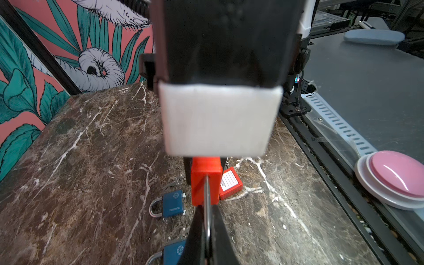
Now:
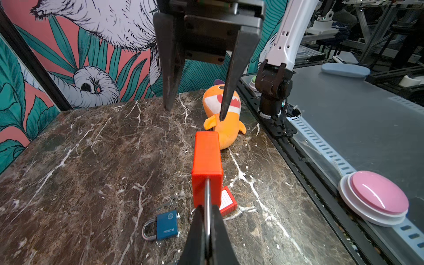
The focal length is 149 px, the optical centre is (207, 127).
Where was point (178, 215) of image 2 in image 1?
[184, 195]
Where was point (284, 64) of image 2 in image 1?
[300, 35]
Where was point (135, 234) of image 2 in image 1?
[143, 212]
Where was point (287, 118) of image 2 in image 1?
[301, 95]
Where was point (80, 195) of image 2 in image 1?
[91, 175]
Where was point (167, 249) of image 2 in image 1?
[173, 226]
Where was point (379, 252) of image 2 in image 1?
[396, 236]
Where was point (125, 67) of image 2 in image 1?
[128, 47]
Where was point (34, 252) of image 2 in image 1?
[55, 225]
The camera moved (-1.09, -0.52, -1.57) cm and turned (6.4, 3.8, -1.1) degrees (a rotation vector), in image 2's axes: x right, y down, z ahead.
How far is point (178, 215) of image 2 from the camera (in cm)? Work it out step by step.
In image 1: (184, 195)
Lens distortion: small, but non-square pixels can throw off triangulation
Depth by eye ≈ 28.2 cm
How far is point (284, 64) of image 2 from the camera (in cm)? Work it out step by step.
In image 1: (300, 35)
Lens distortion: small, but non-square pixels can throw off triangulation
Depth by eye ≈ 36.0 cm
